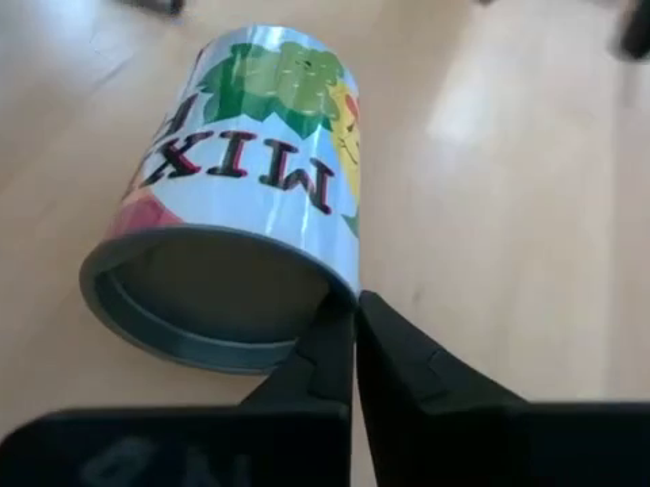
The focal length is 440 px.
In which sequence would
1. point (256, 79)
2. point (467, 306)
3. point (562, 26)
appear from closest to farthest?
point (256, 79) < point (467, 306) < point (562, 26)

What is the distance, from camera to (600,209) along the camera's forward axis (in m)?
0.209

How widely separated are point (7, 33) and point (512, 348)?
271mm

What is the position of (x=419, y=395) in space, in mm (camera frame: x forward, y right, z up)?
(61, 13, -21)

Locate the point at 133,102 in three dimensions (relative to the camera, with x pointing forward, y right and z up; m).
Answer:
(0.199, -0.088, 0.065)

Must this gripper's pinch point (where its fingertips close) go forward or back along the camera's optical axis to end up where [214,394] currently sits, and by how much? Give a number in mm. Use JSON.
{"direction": "forward", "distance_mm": 29}

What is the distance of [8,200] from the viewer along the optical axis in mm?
163

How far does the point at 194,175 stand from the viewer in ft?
0.326

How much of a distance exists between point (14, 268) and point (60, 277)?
0.016 meters

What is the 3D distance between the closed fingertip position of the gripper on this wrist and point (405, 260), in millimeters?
73

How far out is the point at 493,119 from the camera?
0.231m

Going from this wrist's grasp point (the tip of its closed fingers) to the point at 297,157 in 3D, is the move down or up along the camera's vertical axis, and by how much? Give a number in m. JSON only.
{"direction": "up", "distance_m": 0.040}

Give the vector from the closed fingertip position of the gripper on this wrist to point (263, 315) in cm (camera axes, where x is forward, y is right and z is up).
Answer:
(1.9, -2.6, -0.2)

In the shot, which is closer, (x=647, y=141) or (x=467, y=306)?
(x=467, y=306)

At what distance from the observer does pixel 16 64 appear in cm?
20.1

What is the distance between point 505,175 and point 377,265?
3.39 inches

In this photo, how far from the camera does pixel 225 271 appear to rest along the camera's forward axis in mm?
118

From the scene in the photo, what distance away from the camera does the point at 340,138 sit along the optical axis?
0.126 meters

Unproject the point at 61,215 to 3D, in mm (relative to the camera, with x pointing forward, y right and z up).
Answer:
(163, -100, 10)

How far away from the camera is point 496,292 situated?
175 millimetres

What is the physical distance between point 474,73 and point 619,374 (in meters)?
0.170

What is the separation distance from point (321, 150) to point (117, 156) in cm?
10.9

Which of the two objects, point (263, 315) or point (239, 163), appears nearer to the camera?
point (239, 163)

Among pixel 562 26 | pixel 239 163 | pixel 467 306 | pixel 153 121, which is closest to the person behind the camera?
pixel 239 163

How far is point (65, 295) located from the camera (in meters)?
0.147

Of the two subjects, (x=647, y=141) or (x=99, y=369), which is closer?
(x=99, y=369)

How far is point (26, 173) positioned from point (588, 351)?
22.9 cm
